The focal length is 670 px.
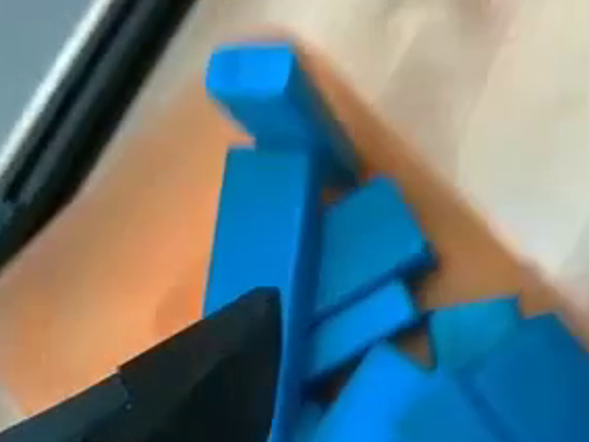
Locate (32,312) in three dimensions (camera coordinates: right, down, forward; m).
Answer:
(-0.100, 0.035, 0.278)

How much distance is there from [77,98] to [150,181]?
4.6 cm

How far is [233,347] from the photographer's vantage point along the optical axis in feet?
0.273

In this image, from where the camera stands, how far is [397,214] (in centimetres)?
20.9

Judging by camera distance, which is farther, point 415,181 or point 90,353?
point 90,353

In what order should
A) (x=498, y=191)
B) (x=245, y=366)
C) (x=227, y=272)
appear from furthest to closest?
(x=498, y=191), (x=227, y=272), (x=245, y=366)

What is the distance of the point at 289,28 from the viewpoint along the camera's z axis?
273mm

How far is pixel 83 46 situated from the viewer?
28.6cm

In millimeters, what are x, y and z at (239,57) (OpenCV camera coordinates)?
(-15, -46, 191)

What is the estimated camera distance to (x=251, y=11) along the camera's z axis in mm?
281

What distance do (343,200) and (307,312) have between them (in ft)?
0.123

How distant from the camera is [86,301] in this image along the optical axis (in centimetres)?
27.8

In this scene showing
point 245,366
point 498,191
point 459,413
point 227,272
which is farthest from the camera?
point 498,191

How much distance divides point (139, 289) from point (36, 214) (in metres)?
0.053

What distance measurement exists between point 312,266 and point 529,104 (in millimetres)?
98

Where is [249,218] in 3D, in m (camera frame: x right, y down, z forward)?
(-0.013, -0.001, 0.209)

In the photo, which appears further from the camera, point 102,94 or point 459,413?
point 102,94

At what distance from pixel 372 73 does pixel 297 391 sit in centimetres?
12.3

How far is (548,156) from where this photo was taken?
0.738 feet

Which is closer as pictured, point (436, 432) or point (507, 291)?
point (436, 432)

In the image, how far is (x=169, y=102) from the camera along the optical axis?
0.286 m

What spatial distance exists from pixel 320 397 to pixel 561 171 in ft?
0.364

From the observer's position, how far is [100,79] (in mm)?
282
